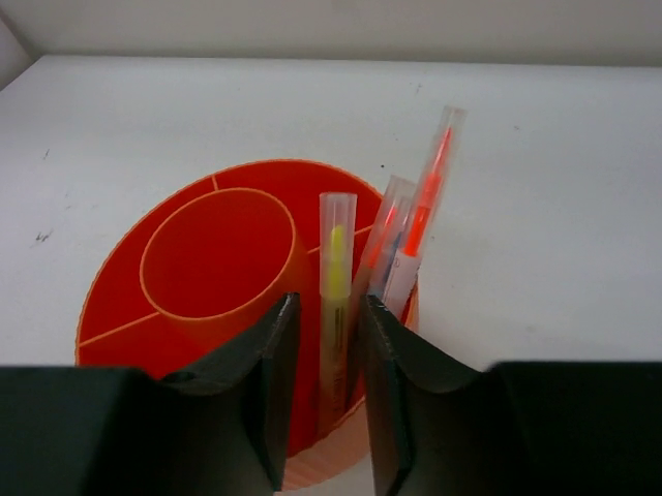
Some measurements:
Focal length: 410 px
Depth check: which is nearer the camera, the point at [450, 316] or the point at [415, 237]?
Answer: The point at [415, 237].
Camera distance of the point at [562, 357]? Use mm.
Answer: 222mm.
Estimate the camera's range to the point at [374, 347]. Use mm.
Answer: 97mm.
Which of the point at [223, 369] or the point at [468, 192] is the shorter distance from the camera?
Answer: The point at [223, 369].
The point at [250, 452] — depth? Use mm.
Answer: 65mm.
